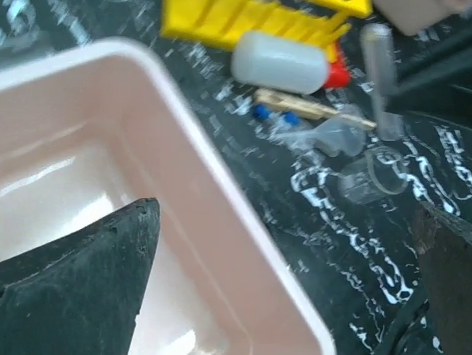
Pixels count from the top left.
1. Is the white bottle's width bigger than 3 centimetres?
Options: Yes | No
Yes
2. depth from camera for the yellow tube rack
Options: 51.1 centimetres | 89.4 centimetres
51.1 centimetres
3. What is the true length of the white bottle, not its size in pixels?
Options: 6.4 centimetres | 11.7 centimetres | 21.6 centimetres | 3.5 centimetres
11.7 centimetres
4. How far off is the white bottle from whoever took this picture?
Options: 30.2 centimetres | 49.1 centimetres
49.1 centimetres
